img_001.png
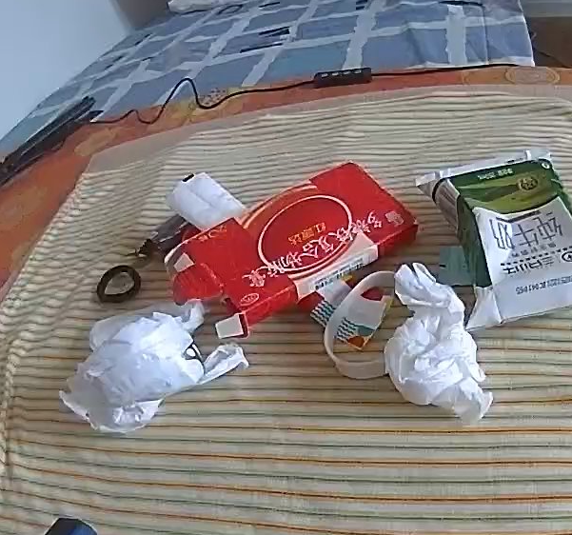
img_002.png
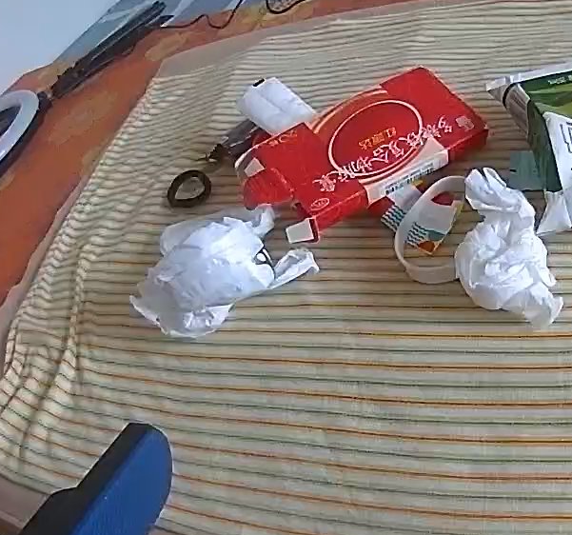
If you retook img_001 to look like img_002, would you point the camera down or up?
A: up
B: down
B: down
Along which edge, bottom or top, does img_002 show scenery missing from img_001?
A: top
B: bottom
B: bottom
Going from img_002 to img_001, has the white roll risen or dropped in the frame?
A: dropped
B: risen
A: dropped
